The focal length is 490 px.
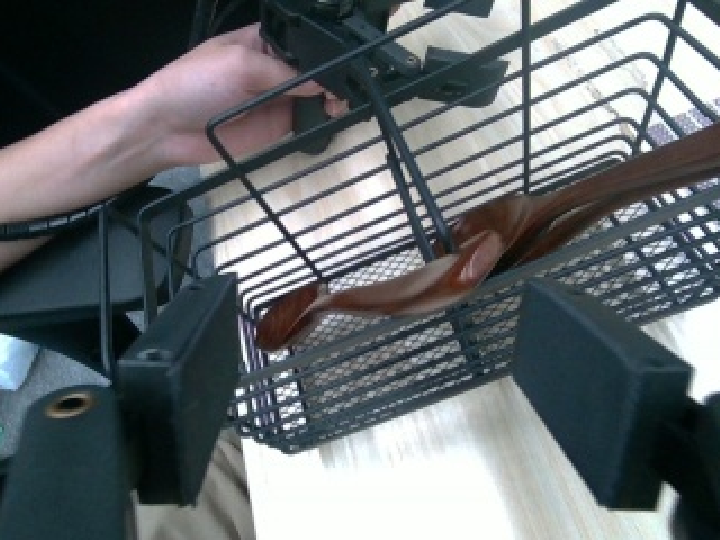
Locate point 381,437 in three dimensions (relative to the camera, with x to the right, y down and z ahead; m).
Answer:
(0.011, 0.086, 0.250)

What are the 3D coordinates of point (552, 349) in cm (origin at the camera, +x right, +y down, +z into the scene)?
(3.6, 1.5, 9.4)

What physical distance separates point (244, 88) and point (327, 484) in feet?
0.699

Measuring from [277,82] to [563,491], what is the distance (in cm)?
24.4

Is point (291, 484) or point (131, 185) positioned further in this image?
point (131, 185)

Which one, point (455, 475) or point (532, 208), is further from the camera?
point (455, 475)

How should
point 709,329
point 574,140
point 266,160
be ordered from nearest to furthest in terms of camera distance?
point 266,160
point 709,329
point 574,140

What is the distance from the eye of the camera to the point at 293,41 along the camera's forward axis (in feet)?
0.803

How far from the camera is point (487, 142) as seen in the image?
307 millimetres

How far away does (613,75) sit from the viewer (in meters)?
0.302

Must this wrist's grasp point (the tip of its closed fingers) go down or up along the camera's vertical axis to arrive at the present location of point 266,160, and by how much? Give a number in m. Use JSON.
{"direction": "up", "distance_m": 0.048}

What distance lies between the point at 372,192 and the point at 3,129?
120.7 centimetres

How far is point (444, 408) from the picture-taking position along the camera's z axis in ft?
0.813

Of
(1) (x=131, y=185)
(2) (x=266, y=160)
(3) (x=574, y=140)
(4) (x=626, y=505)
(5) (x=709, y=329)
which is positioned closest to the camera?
(4) (x=626, y=505)

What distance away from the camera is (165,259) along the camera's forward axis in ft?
0.972

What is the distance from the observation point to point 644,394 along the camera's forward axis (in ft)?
0.235

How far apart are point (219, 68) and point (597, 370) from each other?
0.797 feet

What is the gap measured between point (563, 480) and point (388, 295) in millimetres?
139

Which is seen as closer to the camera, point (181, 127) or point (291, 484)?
point (291, 484)

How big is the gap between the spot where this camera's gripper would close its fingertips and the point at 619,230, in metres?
0.070

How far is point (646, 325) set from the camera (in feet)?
0.781

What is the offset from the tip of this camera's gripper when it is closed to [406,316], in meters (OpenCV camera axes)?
(0.011, 0.005, 0.030)

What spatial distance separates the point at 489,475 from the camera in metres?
0.230

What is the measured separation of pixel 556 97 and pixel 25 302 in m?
0.361

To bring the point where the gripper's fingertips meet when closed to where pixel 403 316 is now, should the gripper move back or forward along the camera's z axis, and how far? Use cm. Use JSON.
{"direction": "forward", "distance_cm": 3.0}

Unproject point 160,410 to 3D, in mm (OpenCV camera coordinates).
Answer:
(-29, 20, 69)

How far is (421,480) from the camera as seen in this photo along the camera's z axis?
0.236 meters
